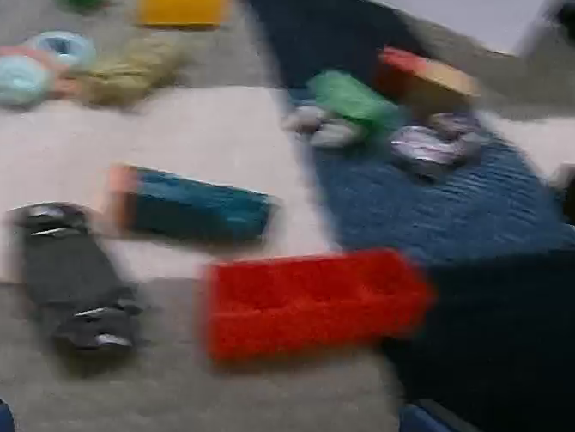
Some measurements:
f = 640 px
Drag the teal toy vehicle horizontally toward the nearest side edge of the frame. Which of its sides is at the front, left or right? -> left
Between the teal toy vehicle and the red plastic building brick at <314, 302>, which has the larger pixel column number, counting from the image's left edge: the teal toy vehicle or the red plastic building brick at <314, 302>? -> the red plastic building brick
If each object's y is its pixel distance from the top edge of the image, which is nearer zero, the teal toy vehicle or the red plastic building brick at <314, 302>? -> the teal toy vehicle
